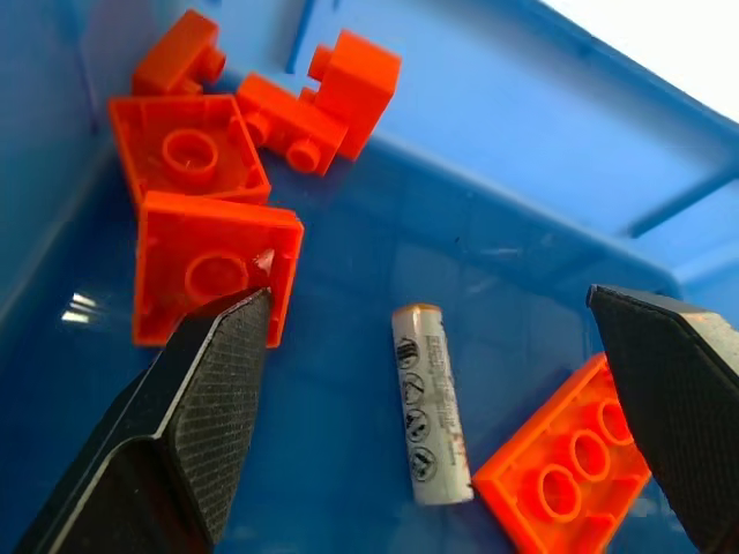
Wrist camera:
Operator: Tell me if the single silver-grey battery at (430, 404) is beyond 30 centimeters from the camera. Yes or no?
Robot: no
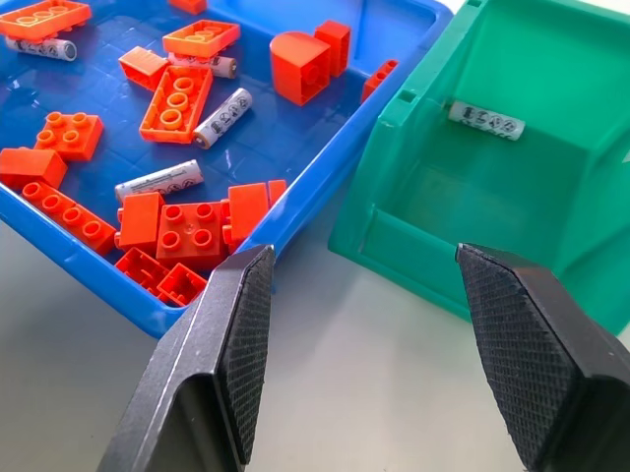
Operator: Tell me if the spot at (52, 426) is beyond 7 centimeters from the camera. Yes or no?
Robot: yes
